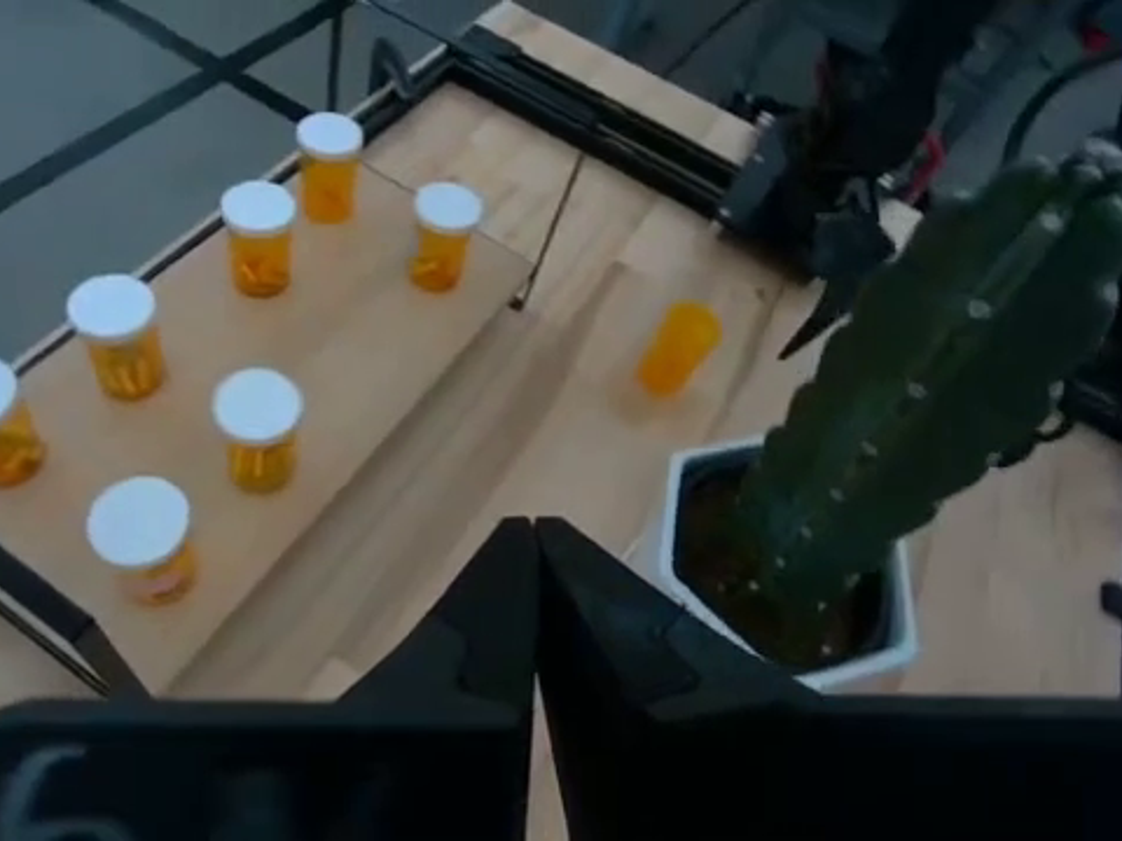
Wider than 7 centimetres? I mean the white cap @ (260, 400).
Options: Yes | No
No
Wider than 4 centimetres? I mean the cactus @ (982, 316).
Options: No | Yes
Yes
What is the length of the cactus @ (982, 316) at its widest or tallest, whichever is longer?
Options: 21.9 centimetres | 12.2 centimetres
21.9 centimetres
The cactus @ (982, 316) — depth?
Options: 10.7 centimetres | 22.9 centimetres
22.9 centimetres
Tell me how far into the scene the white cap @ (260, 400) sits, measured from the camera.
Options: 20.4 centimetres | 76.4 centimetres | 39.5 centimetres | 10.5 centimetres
39.5 centimetres
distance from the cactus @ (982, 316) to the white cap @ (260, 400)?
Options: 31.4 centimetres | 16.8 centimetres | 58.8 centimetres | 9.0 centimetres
31.4 centimetres
